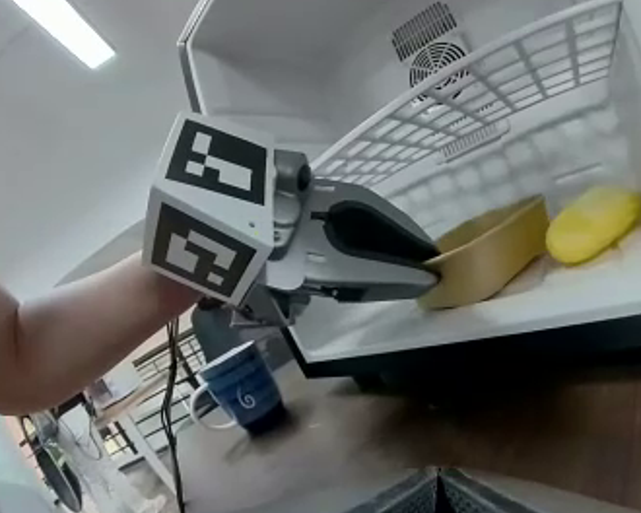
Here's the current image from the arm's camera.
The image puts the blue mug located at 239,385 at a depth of 33.8 centimetres.
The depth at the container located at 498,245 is 19.7 centimetres.
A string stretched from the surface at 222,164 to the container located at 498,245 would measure 19.2 centimetres.
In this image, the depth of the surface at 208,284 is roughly 18.6 centimetres.
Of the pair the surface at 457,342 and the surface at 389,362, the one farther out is the surface at 389,362.
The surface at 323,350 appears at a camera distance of 31.9 centimetres.
